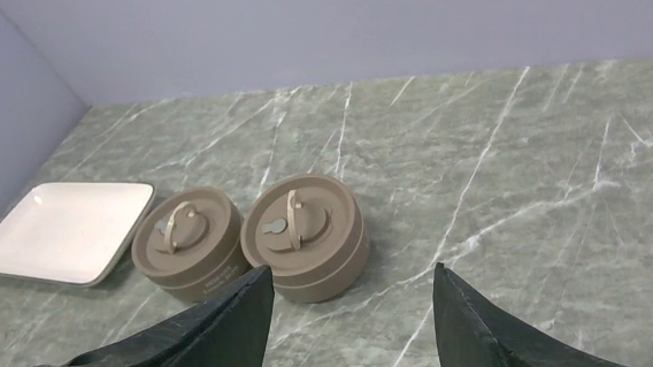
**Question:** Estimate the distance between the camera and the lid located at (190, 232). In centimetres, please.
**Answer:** 46.4 centimeters

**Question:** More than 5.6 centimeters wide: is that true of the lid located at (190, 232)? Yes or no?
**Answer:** yes

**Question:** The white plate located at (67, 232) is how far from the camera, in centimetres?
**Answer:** 60.2 centimeters

